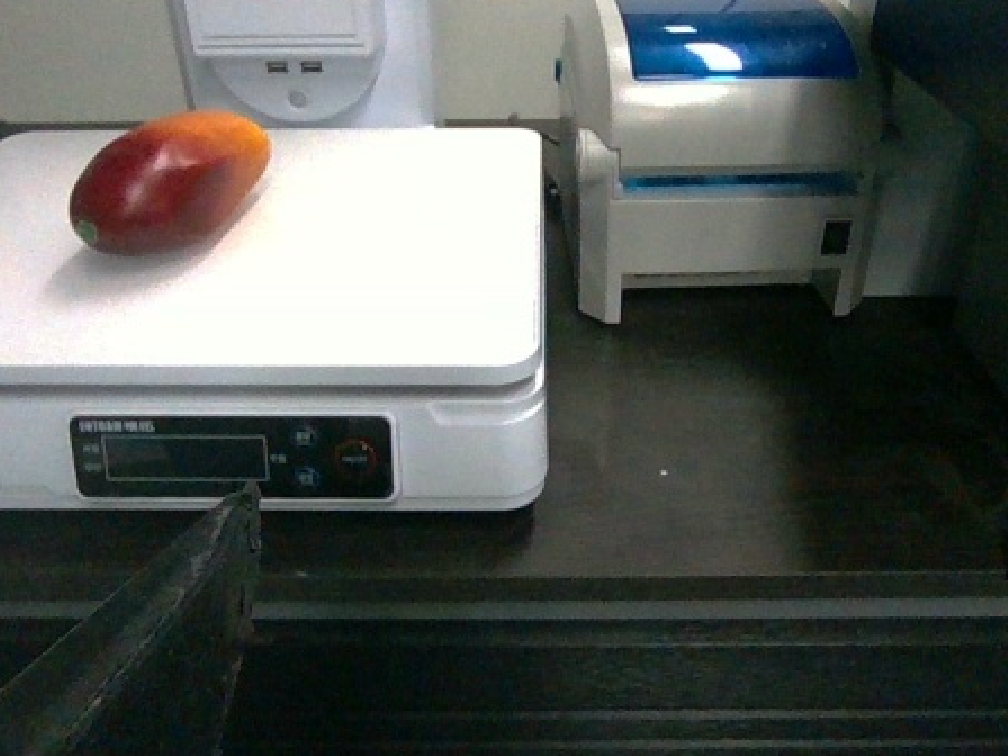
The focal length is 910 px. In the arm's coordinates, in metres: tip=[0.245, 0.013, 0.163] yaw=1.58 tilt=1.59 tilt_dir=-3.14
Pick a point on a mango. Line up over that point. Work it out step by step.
Mango: pixel (167, 185)
Going straight down, the gripper lands: below the image
Offset right in the image ≈ -0.181 m
Offset up in the image ≈ 0.312 m
Image right, in the arm's axes = (cos(yaw), sin(yaw)) = (cos(1.58), sin(1.58)) = (-0.009, 1.000)
Image up, in the arm's axes = (-sin(yaw), cos(yaw)) = (-1.000, -0.009)
Move = offset right × image right + offset up × image up = -0.181 × (-0.009, 1.000) + 0.312 × (-1.000, -0.009) = (-0.310, -0.184) m
Target = tip + move = (0.245, 0.013) + (-0.310, -0.184) = (-0.065, -0.171) m
Distance to move = √((-0.310)² + (-0.184)²) = 0.360 m
Lined up already (within 0.02 m)? 0.360 ≥ 0.02, so no
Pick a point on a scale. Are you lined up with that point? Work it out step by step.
Scale: pixel (183, 406)
Going straight down, the gripper lands: below the image
Offset right in the image ≈ -0.153 m
Offset up in the image ≈ 0.220 m
Image right, in the arm's axes = (cos(yaw), sin(yaw)) = (cos(1.58), sin(1.58)) = (-0.009, 1.000)
Image up, in the arm's axes = (-sin(yaw), cos(yaw)) = (-1.000, -0.009)
Move = offset right × image right + offset up × image up = -0.153 × (-0.009, 1.000) + 0.220 × (-1.000, -0.009) = (-0.219, -0.155) m
Target = tip + move = (0.245, 0.013) + (-0.219, -0.155) = (0.026, -0.142) m
Distance to move = √((-0.219)² + (-0.155)²) = 0.268 m
Lined up (within 0.02 m)? 0.268 ≥ 0.02, so no
